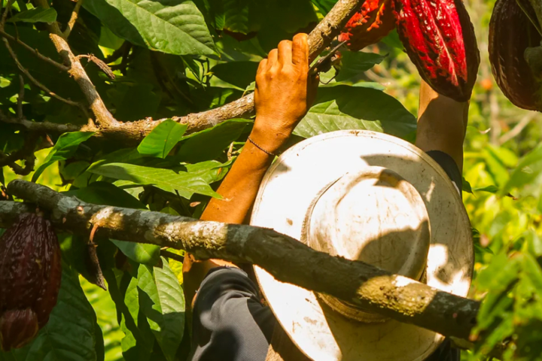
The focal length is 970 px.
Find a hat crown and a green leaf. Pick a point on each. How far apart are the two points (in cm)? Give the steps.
Hat crown: pixel (370, 226), depth ~ 147.8 cm
Green leaf: pixel (157, 178), depth ~ 145.7 cm
Difference across the image ~ 33.1 cm
Depth difference = 147.8 - 145.7 = 2.1 cm
Straight-line distance = sqrt(difference across the image**2 + depth difference**2) = sqrt(33.1**2 + 2.1**2) = 33.2 cm
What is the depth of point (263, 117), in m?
1.642
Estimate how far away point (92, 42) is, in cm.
197.3
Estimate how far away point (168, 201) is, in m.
1.850
